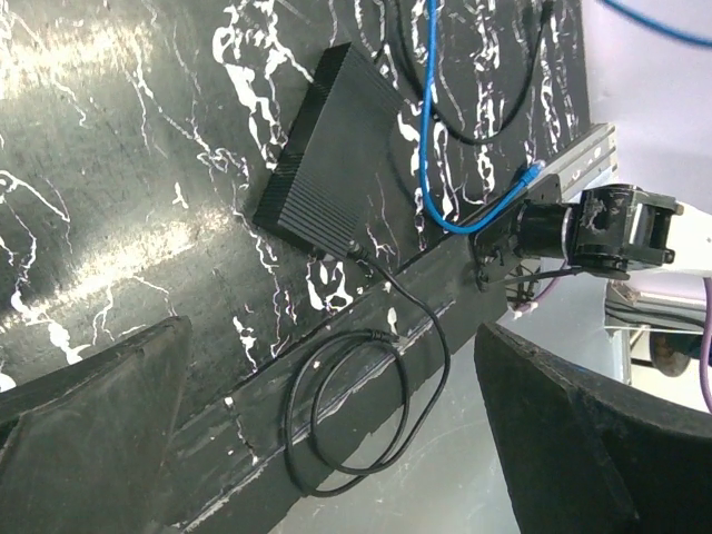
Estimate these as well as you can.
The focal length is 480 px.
### Depth check: which is nearer the camera, the black switch @ 326,156 or the surface at 99,280?
The surface at 99,280

### What is the distance between the camera and the surface at 641,89? (Unit: cm) Roughly is fine. Say it as you would aloud.
Sixty-eight centimetres

### Straight-line distance, the black switch @ 326,156 to the surface at 428,108? (Unit: cm) Roughly is fine. Say it as you would aloud.
Twelve centimetres

### Could you tell me how far apart the surface at 99,280 and the surface at 628,367 really are? (Unit: cm) Roughly is fine. Say it as you would aloud.
Ninety-six centimetres

### I'm wondering how far the surface at 626,105 is from the surface at 444,476. (Unit: cm) Roughly is fine. Say it as you would aloud.
Fifty-seven centimetres

### How far does the surface at 626,105 lie from the point of view of this shot? (Unit: cm) Roughly is fine. Say it as you would aloud.
Seventy centimetres

### I'm wondering how far the surface at 495,175 is from the surface at 641,89. (Unit: cm) Roughly is fine. Say it as you would aloud.
Thirty-two centimetres

